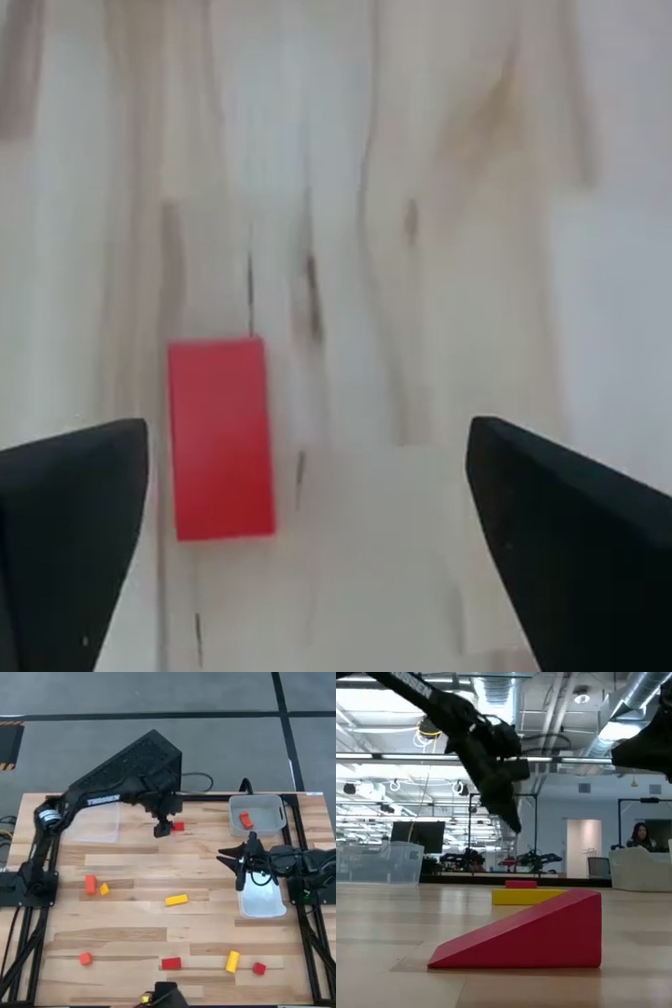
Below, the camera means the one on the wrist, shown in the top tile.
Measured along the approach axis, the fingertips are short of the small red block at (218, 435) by 8 centimetres.
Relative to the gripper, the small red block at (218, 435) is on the left.
